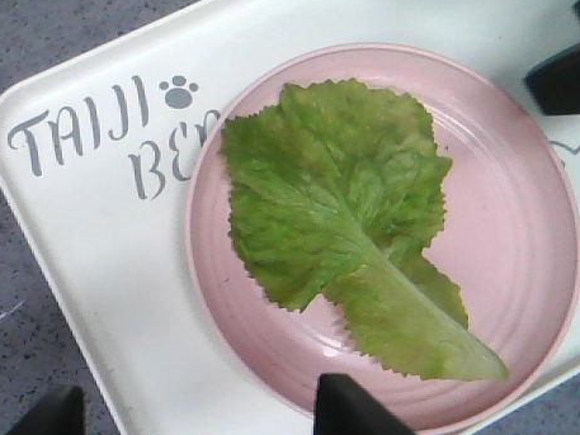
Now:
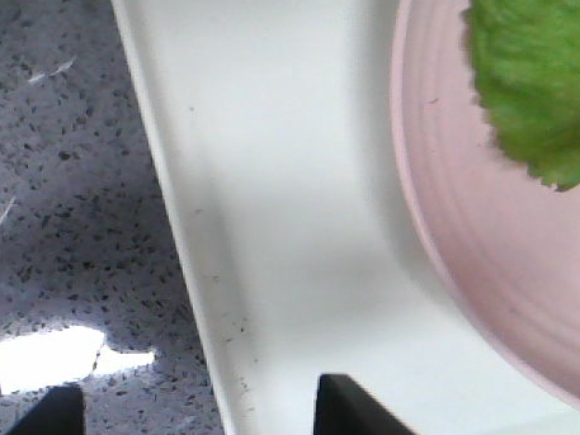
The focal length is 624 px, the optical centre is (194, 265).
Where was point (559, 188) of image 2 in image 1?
[300, 310]
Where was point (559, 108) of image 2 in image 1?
[291, 269]
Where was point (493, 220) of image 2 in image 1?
[279, 336]
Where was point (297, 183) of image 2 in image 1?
[166, 341]
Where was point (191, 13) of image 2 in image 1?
[85, 263]
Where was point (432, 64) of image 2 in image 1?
[220, 261]
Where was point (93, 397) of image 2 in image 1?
out of view
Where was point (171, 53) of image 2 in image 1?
[79, 286]
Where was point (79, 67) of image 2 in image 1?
[27, 305]
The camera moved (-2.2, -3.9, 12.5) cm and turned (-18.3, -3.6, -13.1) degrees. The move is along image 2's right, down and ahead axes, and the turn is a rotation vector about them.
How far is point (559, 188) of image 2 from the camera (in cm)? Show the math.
In image 1: (300, 310)
Lens distortion: small
With the camera's turn undone = (300, 310) rotated by (18.3, 3.6, 13.1) degrees = (354, 137)
Parallax in x = 354 - 559 = -205 px
Pixels from centre = 354 - 194 = 160 px
Depth = (focal length × move right - pixels from centre × move ahead) / parallax = (624 × (-2.2) - 160 × 12.5) / (-205) = (-1372.8 - 2000) / (-205) = -3372.8 / (-205) = 16.5 cm
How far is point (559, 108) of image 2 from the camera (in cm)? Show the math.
In image 1: (291, 269)
Lens distortion: small
With the camera's turn undone = (291, 269) rotated by (18.3, 3.6, 13.1) degrees = (357, 92)
Parallax in x = 357 - 559 = -202 px
Pixels from centre = 357 - 194 = 163 px
Depth = (focal length × move right - pixels from centre × move ahead) / parallax = (624 × (-2.2) - 163 × 12.5) / (-202) = (-1372.8 - 2037.5) / (-202) = -3410.3 / (-202) = 16.9 cm
